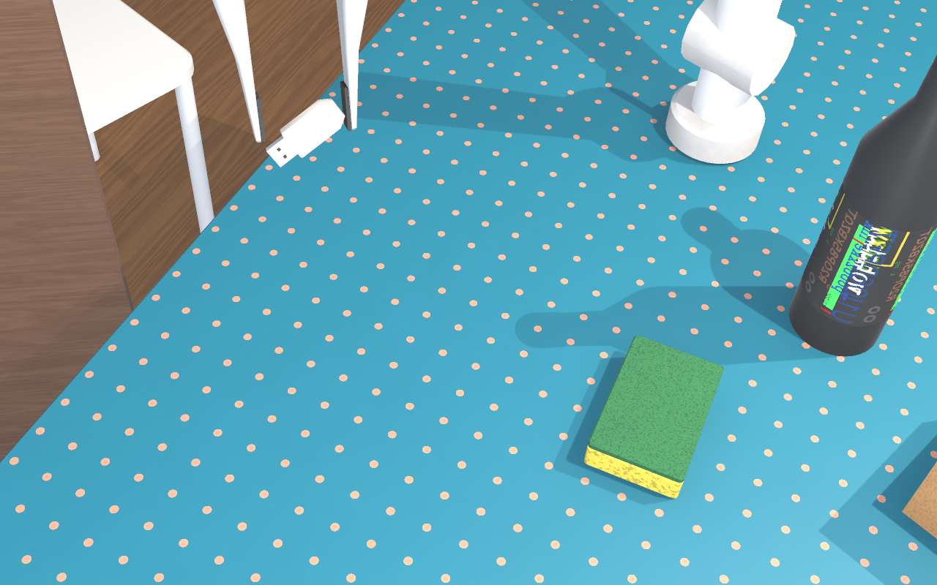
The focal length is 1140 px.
greater camera distance (the sponge at pixel x=654, y=416, the plug at pixel x=307, y=131): the sponge
the spot at pixel x=0, y=370 behind the spot at pixel x=828, y=319 (depth): 322 mm
closest to lens, the spot at pixel x=874, y=115 or the spot at pixel x=745, y=48: the spot at pixel x=745, y=48
more distant of the spot at pixel x=776, y=167 / the spot at pixel x=649, y=361: the spot at pixel x=776, y=167
camera-to-spot at pixel x=929, y=66 distance: 1198 mm
